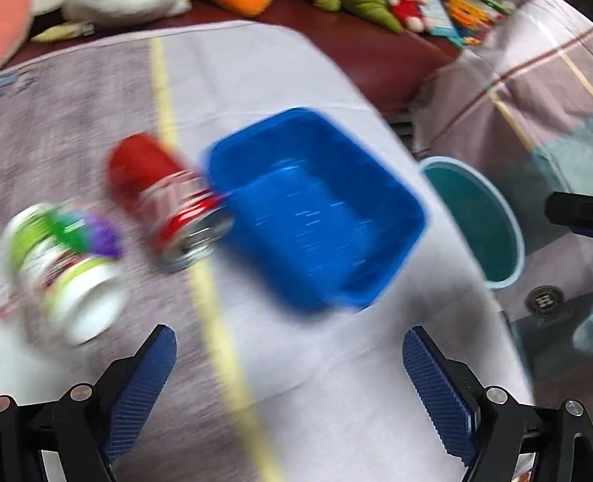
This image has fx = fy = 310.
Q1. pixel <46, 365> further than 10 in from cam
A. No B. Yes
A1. A. No

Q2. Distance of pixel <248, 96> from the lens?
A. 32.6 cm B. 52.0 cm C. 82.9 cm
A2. A. 32.6 cm

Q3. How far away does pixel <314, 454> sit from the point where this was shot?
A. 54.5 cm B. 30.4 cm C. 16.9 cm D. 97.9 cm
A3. C. 16.9 cm

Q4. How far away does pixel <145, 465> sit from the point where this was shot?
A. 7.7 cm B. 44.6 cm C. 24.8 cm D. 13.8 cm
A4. D. 13.8 cm

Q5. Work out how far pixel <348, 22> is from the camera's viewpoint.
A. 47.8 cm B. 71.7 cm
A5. B. 71.7 cm

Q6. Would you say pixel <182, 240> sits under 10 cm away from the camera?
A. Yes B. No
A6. B. No

